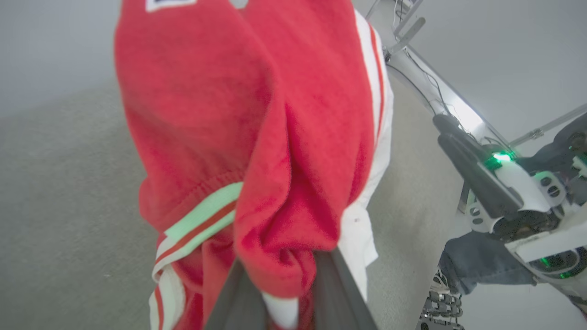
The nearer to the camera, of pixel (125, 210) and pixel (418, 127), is pixel (125, 210).
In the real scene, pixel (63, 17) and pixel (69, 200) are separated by 26.2 centimeters, point to point.
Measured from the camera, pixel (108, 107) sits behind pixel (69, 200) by 6.9 centimeters.
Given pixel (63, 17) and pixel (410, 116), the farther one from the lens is pixel (410, 116).
